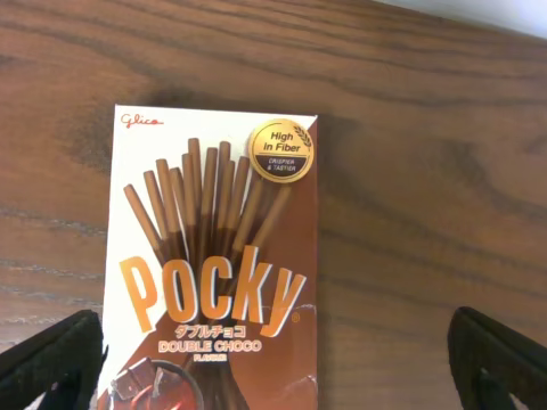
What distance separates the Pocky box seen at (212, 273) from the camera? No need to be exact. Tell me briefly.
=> Looks like 5 in.
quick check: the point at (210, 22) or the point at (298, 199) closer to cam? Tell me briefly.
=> It looks like the point at (298, 199) is nearer.
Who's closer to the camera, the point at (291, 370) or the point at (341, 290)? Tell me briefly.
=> That's the point at (291, 370).
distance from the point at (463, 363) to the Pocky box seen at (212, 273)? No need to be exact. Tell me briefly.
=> They're about 3 in apart.
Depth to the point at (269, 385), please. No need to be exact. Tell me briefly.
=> It's about 5 in away.
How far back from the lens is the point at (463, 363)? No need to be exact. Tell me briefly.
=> Somewhere near 3 in.
